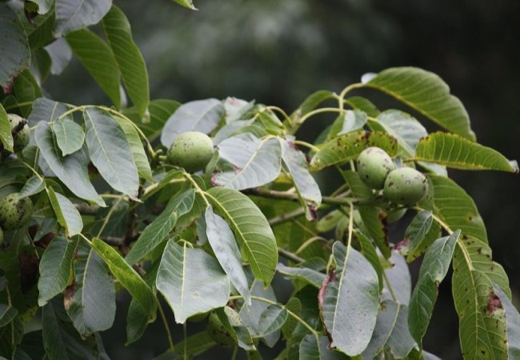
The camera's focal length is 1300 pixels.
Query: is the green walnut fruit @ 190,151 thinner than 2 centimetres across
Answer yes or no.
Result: no
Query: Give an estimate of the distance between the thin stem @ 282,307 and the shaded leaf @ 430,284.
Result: about 14 centimetres
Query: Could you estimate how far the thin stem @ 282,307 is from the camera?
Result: about 123 centimetres
